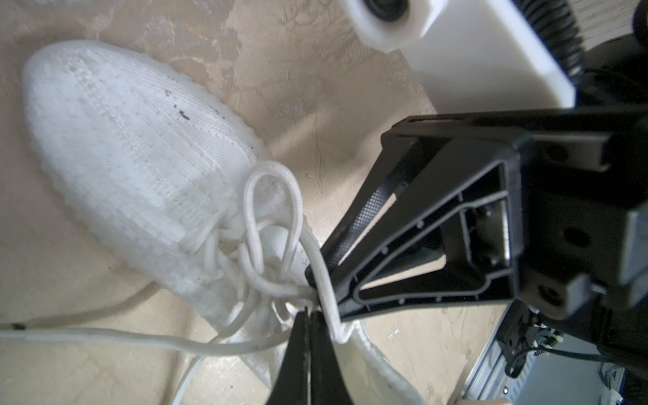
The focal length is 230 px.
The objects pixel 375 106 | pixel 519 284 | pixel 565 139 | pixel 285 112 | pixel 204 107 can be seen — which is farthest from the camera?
pixel 375 106

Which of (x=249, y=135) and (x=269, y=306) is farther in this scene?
(x=249, y=135)

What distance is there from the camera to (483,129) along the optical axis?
8.5cm

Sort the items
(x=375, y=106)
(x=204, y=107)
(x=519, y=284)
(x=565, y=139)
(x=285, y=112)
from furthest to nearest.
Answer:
(x=375, y=106), (x=285, y=112), (x=204, y=107), (x=519, y=284), (x=565, y=139)

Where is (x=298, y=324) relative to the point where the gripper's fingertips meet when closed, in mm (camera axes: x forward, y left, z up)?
(-12, 4, 7)

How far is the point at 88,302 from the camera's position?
0.120 meters

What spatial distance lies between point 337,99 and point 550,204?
14.5cm

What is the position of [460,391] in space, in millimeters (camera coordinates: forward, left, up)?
(270, -180, -219)

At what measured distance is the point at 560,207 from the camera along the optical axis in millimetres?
78

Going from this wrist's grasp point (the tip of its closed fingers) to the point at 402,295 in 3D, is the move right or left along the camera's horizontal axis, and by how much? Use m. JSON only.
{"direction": "right", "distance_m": 0.039}

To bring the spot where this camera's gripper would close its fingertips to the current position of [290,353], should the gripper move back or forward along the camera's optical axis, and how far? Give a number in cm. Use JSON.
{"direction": "back", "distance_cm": 2.4}

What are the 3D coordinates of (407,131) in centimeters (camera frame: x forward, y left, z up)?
(11.8, -5.1, 3.1)

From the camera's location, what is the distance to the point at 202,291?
106mm

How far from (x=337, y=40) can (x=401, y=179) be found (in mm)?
138

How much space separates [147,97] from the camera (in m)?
0.106

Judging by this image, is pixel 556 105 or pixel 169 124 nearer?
pixel 556 105

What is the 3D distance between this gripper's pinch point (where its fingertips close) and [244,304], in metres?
0.030

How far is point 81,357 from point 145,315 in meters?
0.032

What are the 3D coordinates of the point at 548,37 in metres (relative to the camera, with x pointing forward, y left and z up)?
(0.075, -0.079, 0.049)

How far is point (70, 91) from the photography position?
0.093 meters

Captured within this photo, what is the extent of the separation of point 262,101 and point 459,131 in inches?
4.78

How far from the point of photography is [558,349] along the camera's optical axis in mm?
318

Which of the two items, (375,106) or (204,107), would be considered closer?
(204,107)

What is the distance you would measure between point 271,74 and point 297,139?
0.149 ft

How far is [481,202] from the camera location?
0.077 meters

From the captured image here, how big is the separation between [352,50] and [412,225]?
6.49 inches

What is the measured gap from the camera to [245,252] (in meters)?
0.097
